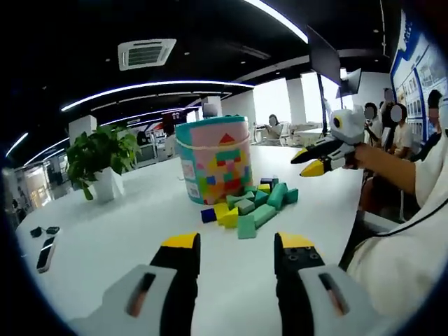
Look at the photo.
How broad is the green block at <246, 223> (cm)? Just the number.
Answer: 3.0
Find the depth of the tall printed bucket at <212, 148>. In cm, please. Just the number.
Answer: 31.5
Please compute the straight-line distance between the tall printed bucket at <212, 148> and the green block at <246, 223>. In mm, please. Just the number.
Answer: 170
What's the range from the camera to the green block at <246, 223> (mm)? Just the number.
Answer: 243
